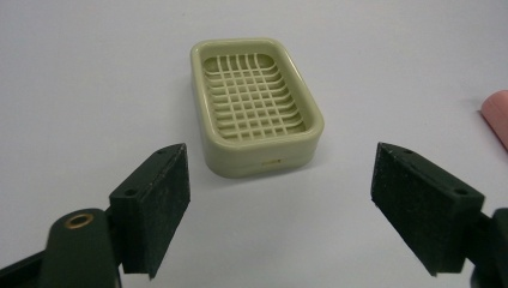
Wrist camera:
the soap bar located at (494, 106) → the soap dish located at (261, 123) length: 0.221 m
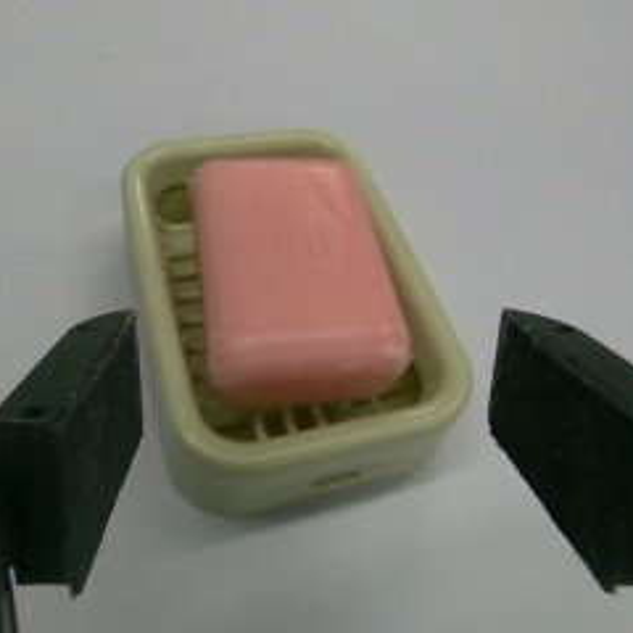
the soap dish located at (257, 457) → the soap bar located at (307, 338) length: 0.032 m
